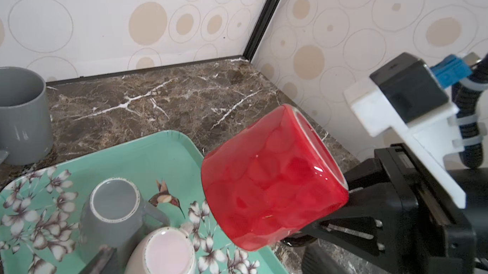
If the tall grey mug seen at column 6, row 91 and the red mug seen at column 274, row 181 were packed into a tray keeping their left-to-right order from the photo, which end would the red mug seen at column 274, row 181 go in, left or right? right
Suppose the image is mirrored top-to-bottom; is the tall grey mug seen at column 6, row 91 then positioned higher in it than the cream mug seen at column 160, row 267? no
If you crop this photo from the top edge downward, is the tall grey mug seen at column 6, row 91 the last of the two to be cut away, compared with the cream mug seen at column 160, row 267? no
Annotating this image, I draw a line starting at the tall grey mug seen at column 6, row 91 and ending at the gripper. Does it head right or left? right
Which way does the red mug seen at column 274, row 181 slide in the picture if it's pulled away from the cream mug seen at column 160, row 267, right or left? right
